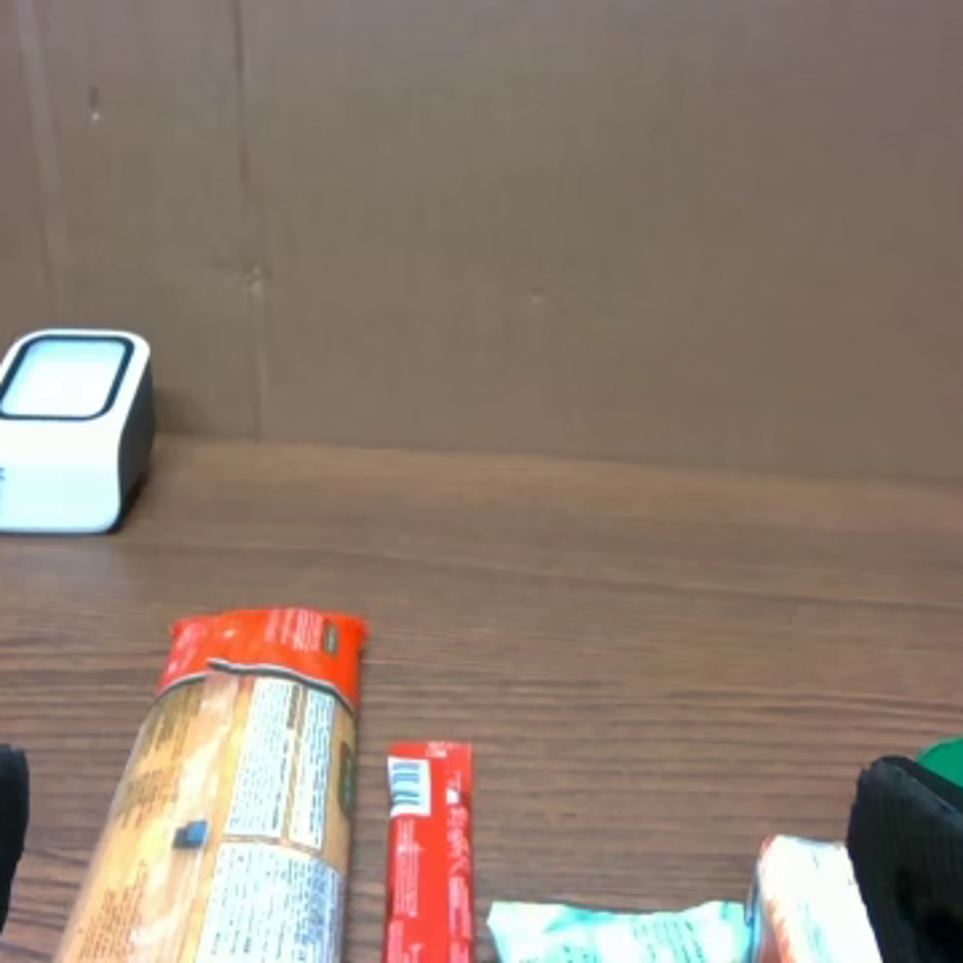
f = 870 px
**Question:** Gripper needs to face the thin glossy red packet. What's the shift across and up/down?
**Answer:** Left by 0.3 centimeters; down by 17.0 centimeters.

**Question:** The small barcode label, relative to the gripper: left side or right side?
**Answer:** Left.

**Question:** How far in front of the tool tip does the small barcode label sit along the tool axis, ignoring sideways offset?
**Answer:** 18.8 centimeters.

**Question:** What forward distance along the approach axis separates the fingertips from the thin glossy red packet?
**Answer:** 12.2 centimeters.

